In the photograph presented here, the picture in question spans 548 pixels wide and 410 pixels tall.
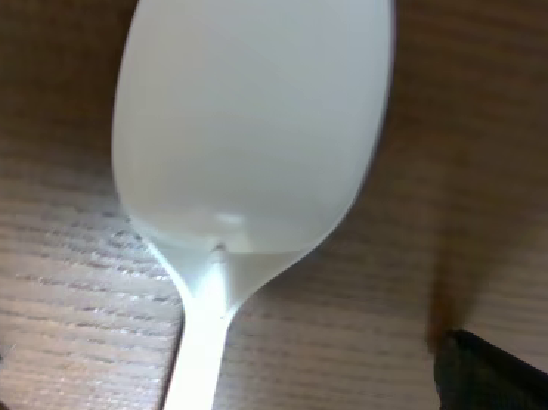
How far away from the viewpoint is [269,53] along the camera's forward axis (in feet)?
0.209

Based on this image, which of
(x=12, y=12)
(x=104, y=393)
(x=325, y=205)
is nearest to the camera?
(x=12, y=12)

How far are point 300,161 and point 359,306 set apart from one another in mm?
35

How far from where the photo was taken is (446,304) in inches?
3.87

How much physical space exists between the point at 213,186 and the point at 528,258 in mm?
60

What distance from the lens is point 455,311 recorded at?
0.100 metres

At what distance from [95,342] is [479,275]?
0.074m

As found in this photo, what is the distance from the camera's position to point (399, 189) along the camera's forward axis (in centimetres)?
8.2

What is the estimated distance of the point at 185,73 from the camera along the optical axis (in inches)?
2.51

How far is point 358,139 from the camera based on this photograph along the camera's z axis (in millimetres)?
74

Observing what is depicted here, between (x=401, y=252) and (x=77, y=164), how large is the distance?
0.189 feet

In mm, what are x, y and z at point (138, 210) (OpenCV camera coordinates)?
(-22, 1, 75)

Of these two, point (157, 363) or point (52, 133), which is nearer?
point (52, 133)

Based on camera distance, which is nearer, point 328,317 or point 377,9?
point 377,9

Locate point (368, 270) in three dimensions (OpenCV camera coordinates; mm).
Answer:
(17, 12, 91)

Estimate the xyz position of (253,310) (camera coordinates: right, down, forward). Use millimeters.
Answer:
(-4, 20, 93)

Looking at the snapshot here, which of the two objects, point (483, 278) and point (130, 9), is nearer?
point (130, 9)

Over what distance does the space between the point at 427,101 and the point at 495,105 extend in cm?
1.0

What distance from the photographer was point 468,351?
0.088m

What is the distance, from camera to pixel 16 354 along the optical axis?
9.1 cm

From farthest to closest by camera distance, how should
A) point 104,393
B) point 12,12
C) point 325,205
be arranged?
point 104,393, point 325,205, point 12,12

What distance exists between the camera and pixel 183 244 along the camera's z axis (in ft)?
0.258
